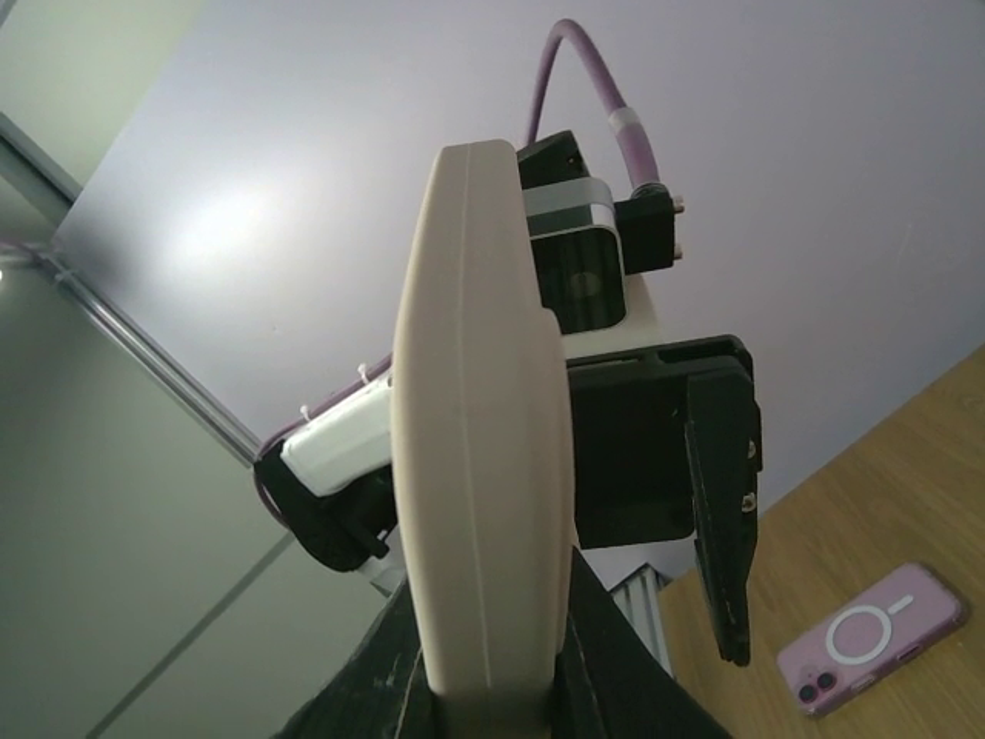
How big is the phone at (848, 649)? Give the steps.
Real span ≈ 14.7 cm
Opposite edges: (791, 689), (944, 586)
Apparent span = sqrt((944 - 791)^2 + (689 - 586)^2) = 184 px
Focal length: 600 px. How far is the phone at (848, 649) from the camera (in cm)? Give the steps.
Distance from the camera = focal length * real span / apparent span = 600 * 14.7 / 184 = 47.9 cm
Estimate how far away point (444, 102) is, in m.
0.728
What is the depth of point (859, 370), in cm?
73.6
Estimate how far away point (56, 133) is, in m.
0.845
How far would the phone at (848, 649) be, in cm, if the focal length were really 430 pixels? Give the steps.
Distance from the camera = focal length * real span / apparent span = 430 * 14.7 / 184 = 34.4 cm
